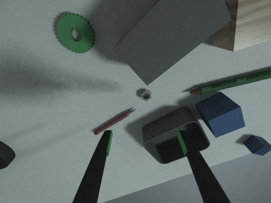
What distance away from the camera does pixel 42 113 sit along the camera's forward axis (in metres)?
0.216

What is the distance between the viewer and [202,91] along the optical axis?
0.610 feet

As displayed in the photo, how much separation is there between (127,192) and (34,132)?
1.070ft

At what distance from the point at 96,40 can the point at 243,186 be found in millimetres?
2679

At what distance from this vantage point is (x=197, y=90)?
188 millimetres

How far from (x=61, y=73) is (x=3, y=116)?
0.146m

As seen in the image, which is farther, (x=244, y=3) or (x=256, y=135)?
(x=256, y=135)

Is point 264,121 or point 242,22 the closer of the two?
point 242,22

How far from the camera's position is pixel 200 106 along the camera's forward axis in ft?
0.664

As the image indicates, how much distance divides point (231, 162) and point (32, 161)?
1900 mm

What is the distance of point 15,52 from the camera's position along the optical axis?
161mm

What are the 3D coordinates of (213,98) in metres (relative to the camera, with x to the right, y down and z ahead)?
(0.127, -0.006, 0.200)

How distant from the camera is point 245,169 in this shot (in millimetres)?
1540

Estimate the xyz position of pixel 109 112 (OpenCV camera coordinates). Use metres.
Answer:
(-0.046, 0.018, 0.217)

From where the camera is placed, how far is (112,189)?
1.236 ft

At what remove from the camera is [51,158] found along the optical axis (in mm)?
285
